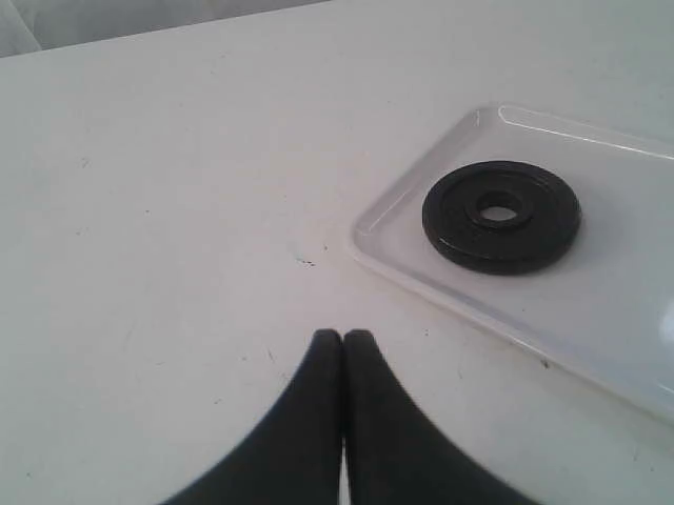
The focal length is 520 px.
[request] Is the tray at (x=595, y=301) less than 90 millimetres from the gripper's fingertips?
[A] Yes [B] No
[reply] [B] No
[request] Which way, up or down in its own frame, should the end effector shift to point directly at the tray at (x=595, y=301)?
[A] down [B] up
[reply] [A] down
